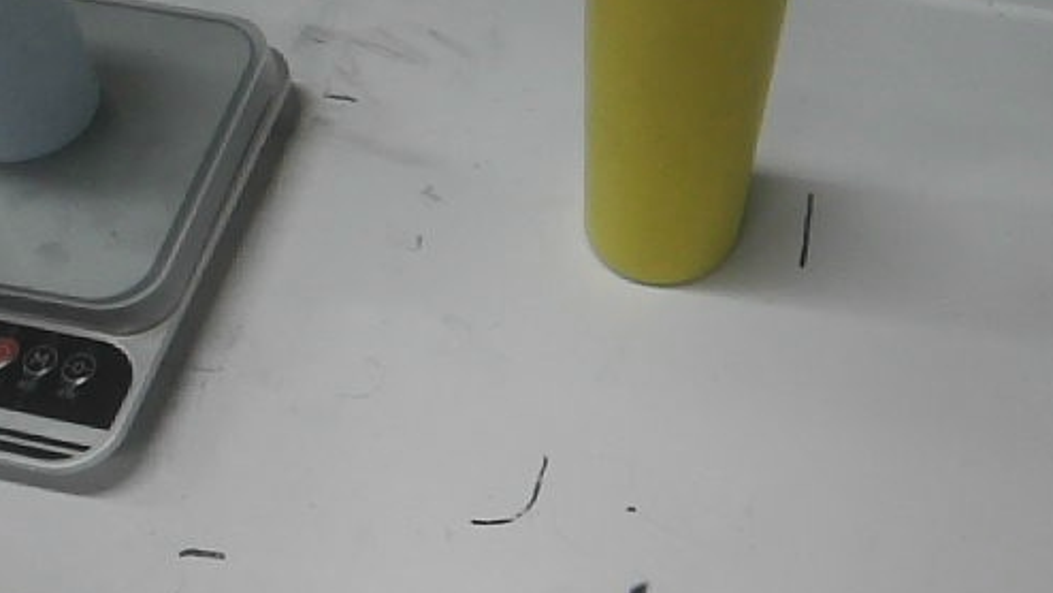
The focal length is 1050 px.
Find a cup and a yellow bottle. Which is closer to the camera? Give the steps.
Cup: at (13, 88), depth ~ 35.5 cm
Yellow bottle: at (685, 11), depth ~ 29.8 cm
Compare the depths: 29.8 < 35.5
Closer to the camera: yellow bottle
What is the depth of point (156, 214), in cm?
38.1
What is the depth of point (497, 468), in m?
0.38
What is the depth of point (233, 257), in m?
0.42
